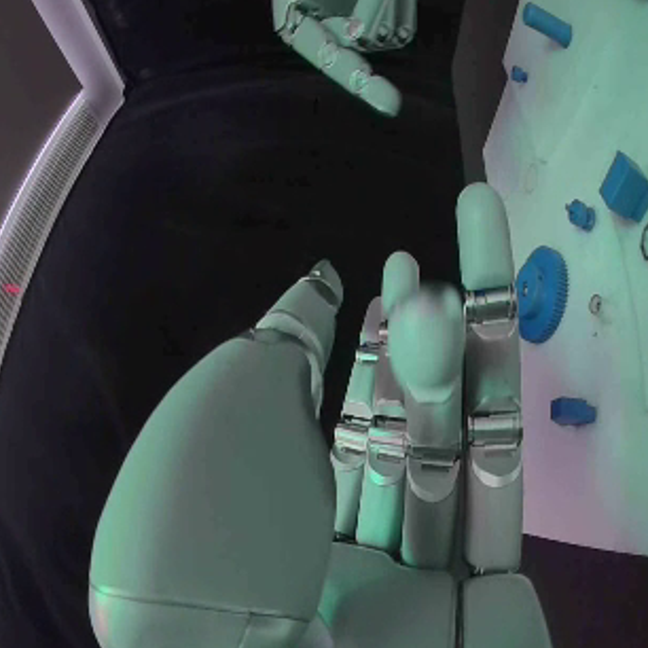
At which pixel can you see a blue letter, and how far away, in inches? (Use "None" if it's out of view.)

None

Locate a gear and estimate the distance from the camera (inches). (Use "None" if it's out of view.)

(545, 289), 7.2 inches

